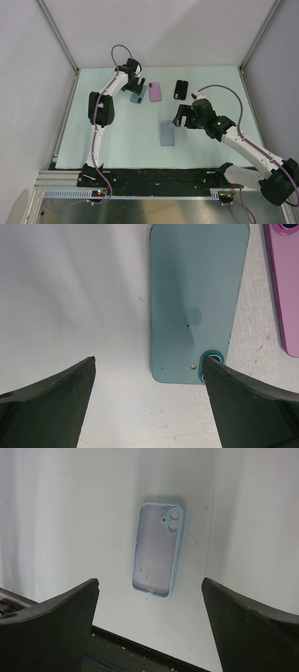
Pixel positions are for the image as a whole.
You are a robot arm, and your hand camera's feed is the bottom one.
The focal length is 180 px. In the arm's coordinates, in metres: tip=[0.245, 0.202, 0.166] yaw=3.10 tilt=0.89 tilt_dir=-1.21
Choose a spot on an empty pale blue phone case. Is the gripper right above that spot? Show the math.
Empty pale blue phone case: pixel (158, 555)
Spot straight below the gripper: (193, 564)
Offset right in the image ≈ -0.059 m
Offset up in the image ≈ 0.013 m
Image right, in the arm's axes = (cos(yaw), sin(yaw)) = (cos(3.10), sin(3.10)) = (-0.999, 0.042)
Image up, in the arm's axes = (-sin(yaw), cos(yaw)) = (-0.042, -0.999)
Move = offset right × image right + offset up × image up = -0.059 × (-0.999, 0.042) + 0.013 × (-0.042, -0.999) = (0.058, -0.015) m
Goal = tip + move = (0.245, 0.202) + (0.058, -0.015) = (0.303, 0.187) m
Distance to move = √(0.058² + (-0.015)²) = 0.060 m
Lined up (within 0.02 m)? 0.060 ≥ 0.02, so no
